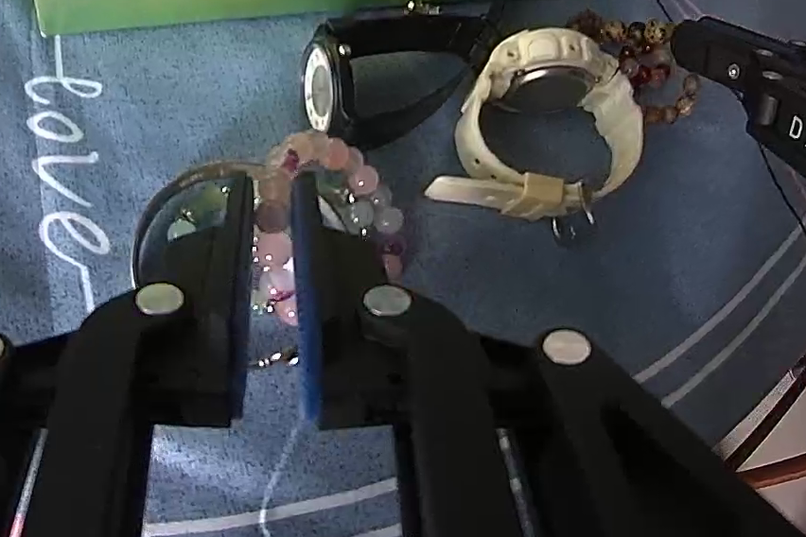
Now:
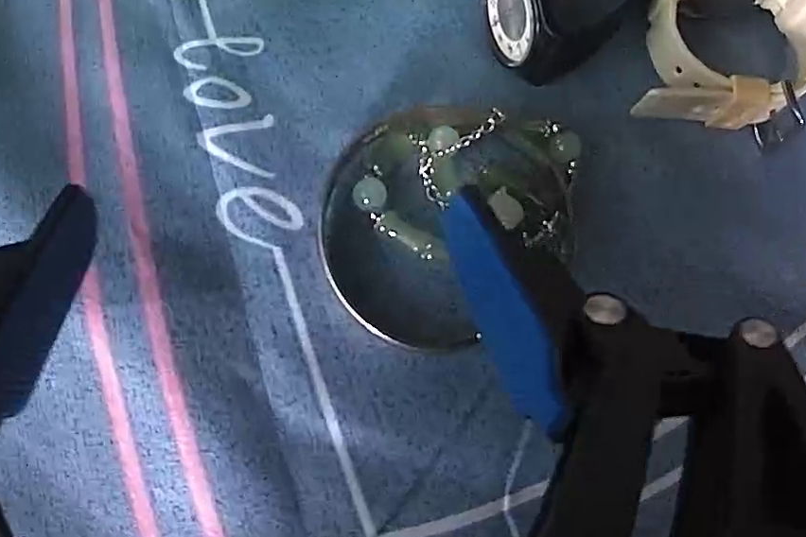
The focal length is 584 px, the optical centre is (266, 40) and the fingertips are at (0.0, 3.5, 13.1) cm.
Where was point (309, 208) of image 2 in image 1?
[116, 237]
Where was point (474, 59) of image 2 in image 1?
[287, 126]
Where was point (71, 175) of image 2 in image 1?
out of view
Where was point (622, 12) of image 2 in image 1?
[440, 99]
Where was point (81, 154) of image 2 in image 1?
out of view
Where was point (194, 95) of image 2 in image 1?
[35, 126]
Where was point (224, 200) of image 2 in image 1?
[46, 221]
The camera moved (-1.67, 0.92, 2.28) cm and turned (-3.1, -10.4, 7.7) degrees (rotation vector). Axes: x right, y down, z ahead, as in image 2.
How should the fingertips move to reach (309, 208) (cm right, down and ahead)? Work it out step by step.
Same point in image 1: (116, 237)
Lens distortion: too large to triangulate
Depth: about 13.7 cm
Right of the camera: about 1.0 cm
Down from the camera: about 4.1 cm
From the fingertips = (right, down, depth) - fingertips = (1.0, 4.1, 13.7) - (0.0, 3.5, 13.1) = (1.0, 0.6, 0.6) cm
Is that point where the fingertips would close? yes
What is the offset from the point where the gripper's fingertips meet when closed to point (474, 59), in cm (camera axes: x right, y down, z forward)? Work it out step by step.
Same point in image 1: (287, 126)
Lens distortion: too large to triangulate
Depth: about 15.9 cm
Right of the camera: about 5.9 cm
Down from the camera: about 0.5 cm
From the fingertips = (right, down, depth) - fingertips = (5.9, 0.5, 15.9) - (0.0, 3.5, 13.1) = (5.9, -3.0, 2.8) cm
Is that point where the fingertips would close? no
